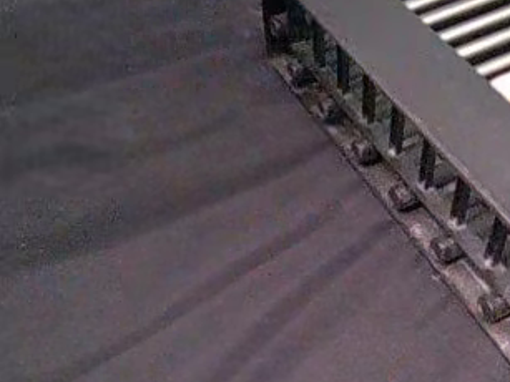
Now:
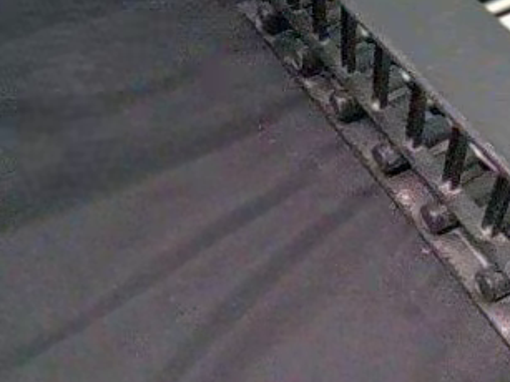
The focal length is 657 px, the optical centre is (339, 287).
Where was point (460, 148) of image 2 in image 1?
[466, 189]
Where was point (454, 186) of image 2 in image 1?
[460, 222]
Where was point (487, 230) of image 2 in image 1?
[488, 260]
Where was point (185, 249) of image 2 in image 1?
[226, 276]
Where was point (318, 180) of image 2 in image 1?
[341, 216]
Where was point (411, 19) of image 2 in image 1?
[423, 88]
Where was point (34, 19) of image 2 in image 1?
[90, 72]
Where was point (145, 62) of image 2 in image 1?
[188, 111]
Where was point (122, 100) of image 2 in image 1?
[168, 145]
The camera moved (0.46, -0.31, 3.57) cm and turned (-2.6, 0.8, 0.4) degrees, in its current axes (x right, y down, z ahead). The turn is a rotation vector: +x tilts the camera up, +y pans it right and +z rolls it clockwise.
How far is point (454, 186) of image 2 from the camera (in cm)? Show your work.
Same point in image 1: (460, 222)
Lens distortion: small
Without the rotation = (460, 222) rotated by (2.6, -0.8, -0.4) degrees = (451, 191)
Parallax in y = 191 - 186 = 5 px, too small to triangulate
Estimated depth: about 22.5 cm
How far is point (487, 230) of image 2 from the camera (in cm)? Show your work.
Same point in image 1: (488, 260)
Lens distortion: small
Without the rotation = (488, 260) rotated by (2.6, -0.8, -0.4) degrees = (479, 229)
Parallax in x = 479 - 487 = -8 px, too small to triangulate
Estimated depth: about 21.5 cm
